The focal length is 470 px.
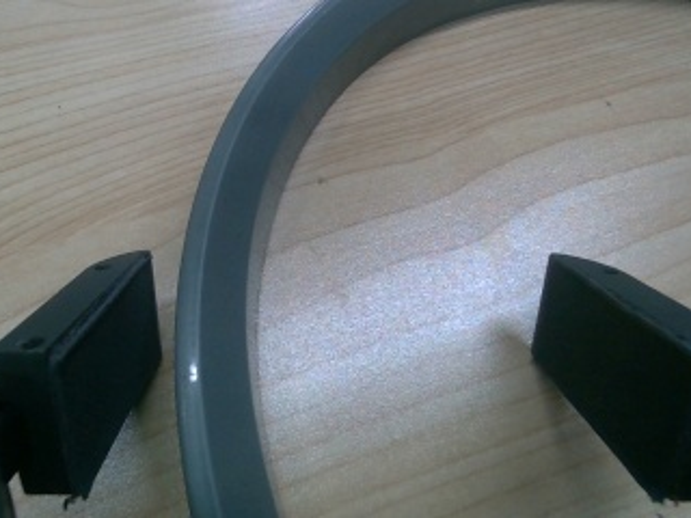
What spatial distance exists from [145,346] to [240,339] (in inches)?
0.76

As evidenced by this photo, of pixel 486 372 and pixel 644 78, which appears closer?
pixel 486 372

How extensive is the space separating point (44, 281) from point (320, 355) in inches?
2.64

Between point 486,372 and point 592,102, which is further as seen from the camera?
point 592,102

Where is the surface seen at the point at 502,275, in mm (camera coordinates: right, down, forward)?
(37, 4, 115)

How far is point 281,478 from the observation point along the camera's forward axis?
0.091m

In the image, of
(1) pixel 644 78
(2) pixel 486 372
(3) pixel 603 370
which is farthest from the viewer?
(1) pixel 644 78

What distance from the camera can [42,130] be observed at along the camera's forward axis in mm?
123

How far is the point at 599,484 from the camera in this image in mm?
96

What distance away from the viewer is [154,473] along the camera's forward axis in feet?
0.289

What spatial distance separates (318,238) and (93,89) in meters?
0.082

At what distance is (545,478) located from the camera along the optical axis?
0.314 ft

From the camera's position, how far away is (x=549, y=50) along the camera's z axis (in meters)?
0.152

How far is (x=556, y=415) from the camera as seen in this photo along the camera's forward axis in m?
0.101

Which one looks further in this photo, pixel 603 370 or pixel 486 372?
pixel 486 372

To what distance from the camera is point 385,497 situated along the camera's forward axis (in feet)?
0.299

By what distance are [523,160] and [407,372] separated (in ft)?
0.224

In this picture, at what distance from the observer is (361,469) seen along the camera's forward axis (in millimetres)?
93

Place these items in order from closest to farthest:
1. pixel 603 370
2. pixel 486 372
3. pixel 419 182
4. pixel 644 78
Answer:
1. pixel 603 370
2. pixel 486 372
3. pixel 419 182
4. pixel 644 78

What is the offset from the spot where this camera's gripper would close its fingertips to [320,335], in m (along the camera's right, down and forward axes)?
(-0.006, 0.011, -0.009)

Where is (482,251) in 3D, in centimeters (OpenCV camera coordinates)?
(3.3, -0.2, 11.8)

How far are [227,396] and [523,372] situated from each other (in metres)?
0.064

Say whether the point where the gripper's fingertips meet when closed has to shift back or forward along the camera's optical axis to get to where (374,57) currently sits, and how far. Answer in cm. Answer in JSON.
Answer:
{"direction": "forward", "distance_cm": 2.8}

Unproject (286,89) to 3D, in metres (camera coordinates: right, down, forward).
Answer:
(-0.014, -0.040, 0.110)

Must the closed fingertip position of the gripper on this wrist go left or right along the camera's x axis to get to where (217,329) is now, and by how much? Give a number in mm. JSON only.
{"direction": "left", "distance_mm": 23}

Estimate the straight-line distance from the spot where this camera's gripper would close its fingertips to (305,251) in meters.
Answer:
0.013
